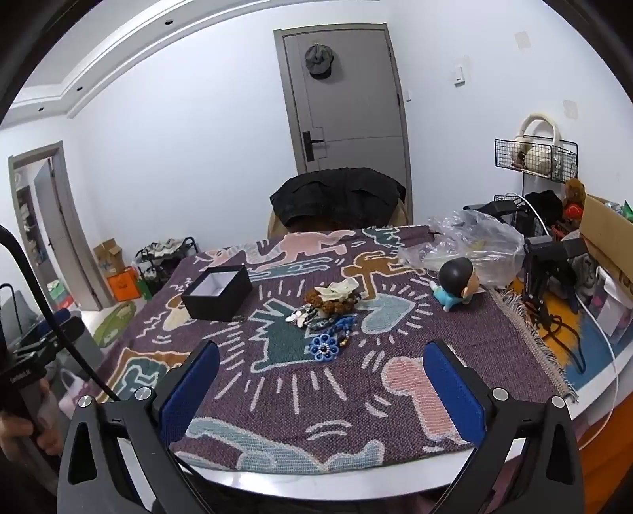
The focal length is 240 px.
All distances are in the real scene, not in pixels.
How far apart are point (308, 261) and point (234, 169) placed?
151.4cm

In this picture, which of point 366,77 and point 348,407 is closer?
point 348,407

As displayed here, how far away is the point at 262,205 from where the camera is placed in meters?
1.885

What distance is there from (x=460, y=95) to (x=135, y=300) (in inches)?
126.55

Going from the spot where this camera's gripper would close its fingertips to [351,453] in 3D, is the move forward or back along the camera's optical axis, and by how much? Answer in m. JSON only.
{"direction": "forward", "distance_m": 0.071}

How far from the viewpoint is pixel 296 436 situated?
227 mm

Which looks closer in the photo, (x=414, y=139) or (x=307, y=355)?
(x=307, y=355)

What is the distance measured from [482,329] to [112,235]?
3.000m

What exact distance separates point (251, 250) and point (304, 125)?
135.0 cm

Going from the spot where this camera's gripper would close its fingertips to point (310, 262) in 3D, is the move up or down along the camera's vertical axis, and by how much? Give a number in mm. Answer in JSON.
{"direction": "up", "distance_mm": 59}

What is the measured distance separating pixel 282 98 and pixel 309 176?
1105 millimetres

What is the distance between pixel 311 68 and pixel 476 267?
5.716ft

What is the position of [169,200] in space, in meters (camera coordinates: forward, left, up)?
(1.787, 1.323, 0.633)

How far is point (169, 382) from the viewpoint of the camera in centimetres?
7.1

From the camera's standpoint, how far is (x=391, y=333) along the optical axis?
1.145 feet

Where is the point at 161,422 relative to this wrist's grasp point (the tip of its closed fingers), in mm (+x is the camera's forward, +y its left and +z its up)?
(-74, 52, -12)

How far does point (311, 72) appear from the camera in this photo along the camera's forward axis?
51.75 inches

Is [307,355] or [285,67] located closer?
[307,355]

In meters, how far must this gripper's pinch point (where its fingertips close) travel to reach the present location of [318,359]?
0.213

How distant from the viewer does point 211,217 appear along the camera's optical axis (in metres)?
1.901

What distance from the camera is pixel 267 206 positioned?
6.192ft

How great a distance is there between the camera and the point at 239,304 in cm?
46.8

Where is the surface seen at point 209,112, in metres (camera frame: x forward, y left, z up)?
(1.463, 0.866, 1.246)

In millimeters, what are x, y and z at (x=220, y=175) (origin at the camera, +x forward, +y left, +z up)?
(1731, 795, 776)

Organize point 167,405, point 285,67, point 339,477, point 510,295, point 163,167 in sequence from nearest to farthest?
point 167,405
point 339,477
point 510,295
point 285,67
point 163,167

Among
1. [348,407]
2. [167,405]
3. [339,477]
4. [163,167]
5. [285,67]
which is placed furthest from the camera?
[163,167]

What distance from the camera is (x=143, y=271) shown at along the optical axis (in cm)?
191.6
